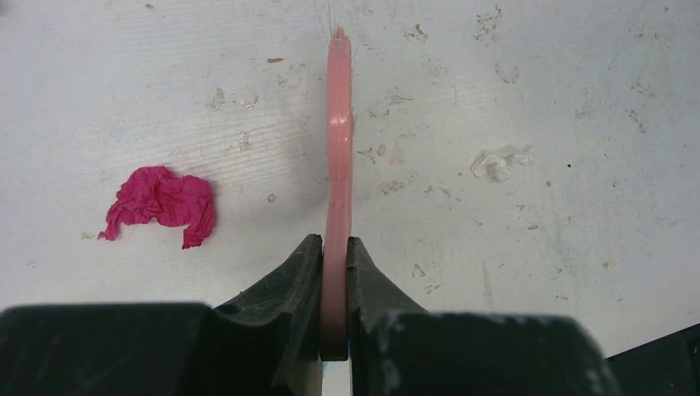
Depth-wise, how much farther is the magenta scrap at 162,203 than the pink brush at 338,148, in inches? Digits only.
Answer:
4.4
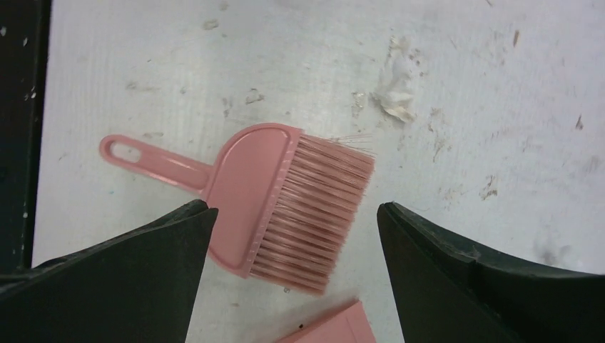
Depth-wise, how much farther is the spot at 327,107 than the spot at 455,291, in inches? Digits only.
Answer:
6.4
